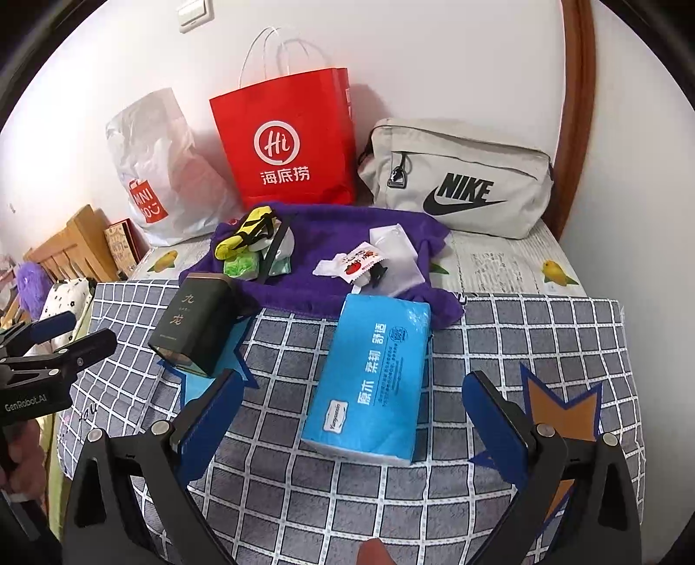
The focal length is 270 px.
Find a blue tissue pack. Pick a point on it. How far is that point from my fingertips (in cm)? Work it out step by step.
Where the fingertips would meet: at (355, 369), depth ≈ 12.9 cm
Blue tissue pack: at (363, 410), depth ≈ 19.3 cm
Forward = object depth - fingertip depth = 19.3 - 12.9 = 6.4 cm
Right of the fingertips ≈ 0.7 cm
Down from the fingertips ≈ 5.2 cm
Total distance = √(forward² + right² + down²) = √(6.4² + 0.7² + 5.2²) = 8.3 cm
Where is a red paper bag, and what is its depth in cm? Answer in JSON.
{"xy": [286, 130], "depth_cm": 37.2}
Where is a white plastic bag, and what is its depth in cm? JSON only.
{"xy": [179, 199], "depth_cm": 39.7}
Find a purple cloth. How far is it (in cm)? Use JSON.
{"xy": [324, 230], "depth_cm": 45.1}
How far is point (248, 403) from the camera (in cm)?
25.7
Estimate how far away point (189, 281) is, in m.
0.312
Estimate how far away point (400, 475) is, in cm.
19.9
